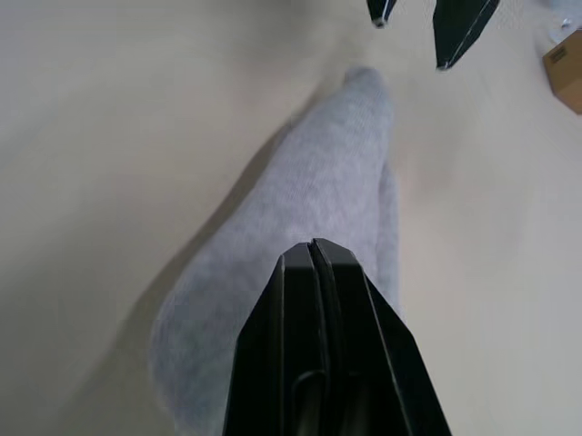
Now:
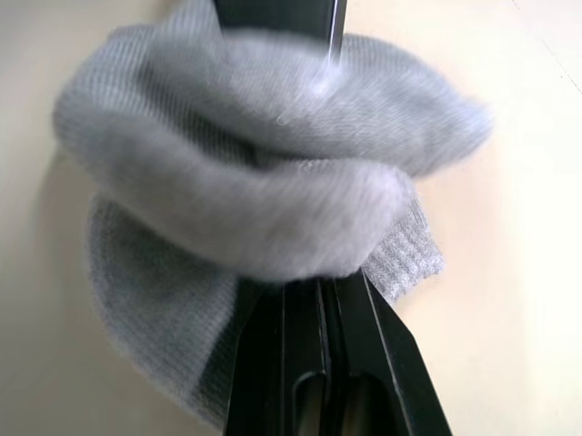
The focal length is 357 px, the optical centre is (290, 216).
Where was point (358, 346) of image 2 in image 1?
on the gripper
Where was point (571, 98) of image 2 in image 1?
out of view
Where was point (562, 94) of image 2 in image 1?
out of view
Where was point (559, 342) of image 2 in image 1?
out of view
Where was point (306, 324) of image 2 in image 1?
on the gripper
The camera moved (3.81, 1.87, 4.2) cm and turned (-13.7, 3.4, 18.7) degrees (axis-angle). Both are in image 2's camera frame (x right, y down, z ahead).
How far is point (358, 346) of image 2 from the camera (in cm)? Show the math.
Match in image 1: it moves with the camera, so can't triangulate
Depth: about 6.0 cm
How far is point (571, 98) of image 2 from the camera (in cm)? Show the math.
Match in image 1: out of view, so can't triangulate
Depth: about 18.2 cm
